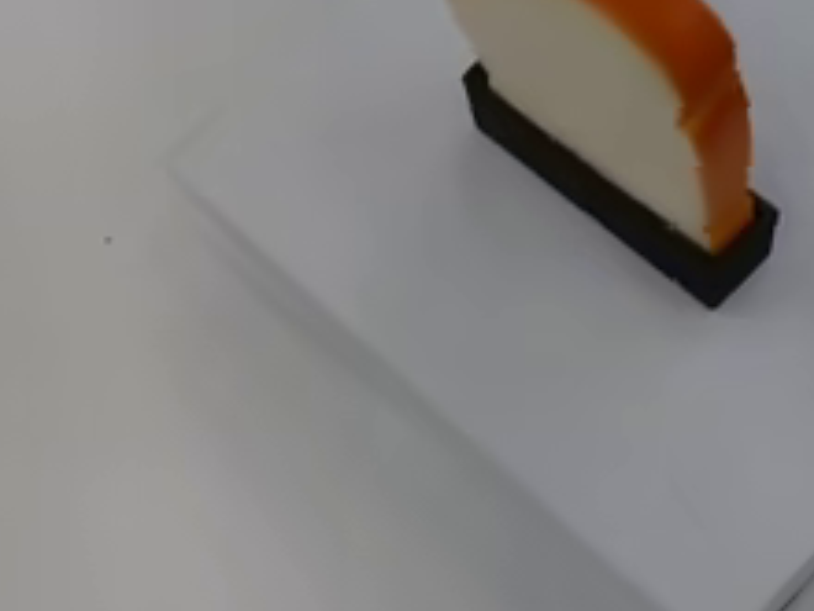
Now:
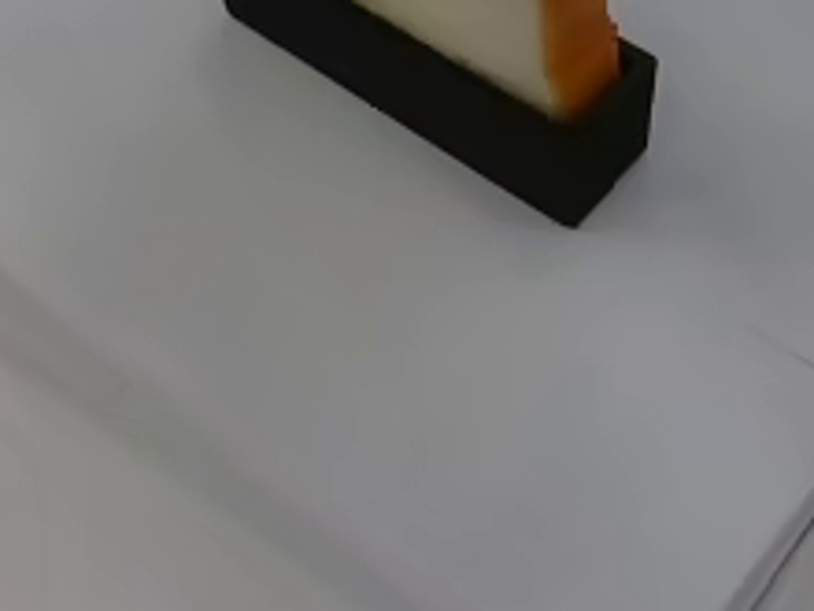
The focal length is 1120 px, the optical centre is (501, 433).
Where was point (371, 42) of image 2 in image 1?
[584, 177]
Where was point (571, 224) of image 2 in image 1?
[712, 305]
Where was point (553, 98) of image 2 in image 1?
[709, 243]
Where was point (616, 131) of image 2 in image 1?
[748, 254]
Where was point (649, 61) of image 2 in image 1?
[773, 213]
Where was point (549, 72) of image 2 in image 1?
[707, 230]
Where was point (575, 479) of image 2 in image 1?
[703, 489]
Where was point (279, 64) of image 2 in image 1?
[512, 168]
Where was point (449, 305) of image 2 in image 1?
[625, 360]
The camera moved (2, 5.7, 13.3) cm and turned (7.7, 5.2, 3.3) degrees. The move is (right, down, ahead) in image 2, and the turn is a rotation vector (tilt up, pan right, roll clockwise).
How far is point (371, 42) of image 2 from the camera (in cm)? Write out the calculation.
Match in image 1: (584, 177)
Lens distortion: small
With the camera's turn undone = (584, 177) rotated by (-7.7, -5.2, -3.3) degrees = (471, 331)
Shift in y = 331 - 42 = 289 px
Pixels from centre = 331 - 433 = -102 px
Depth = (focal length · move down - pixels from centre · move ahead) / shift = (1120 · 5.7 - (-102) · 13.3) / 289 = (6384 - (-1356.6)) / 289 = 7740.6 / 289 = 26.8 cm
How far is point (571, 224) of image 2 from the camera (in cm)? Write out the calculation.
Match in image 1: (712, 305)
Lens distortion: small
With the camera's turn undone = (712, 305) rotated by (-7.7, -5.2, -3.3) degrees = (604, 448)
Shift in y = 448 - 224 = 224 px
Pixels from centre = 448 - 433 = 15 px
Depth = (focal length · move down - pixels from centre · move ahead) / shift = (1120 · 5.7 - 15 · 13.3) / 224 = (6384 - 199.5) / 224 = 6184.5 / 224 = 27.6 cm
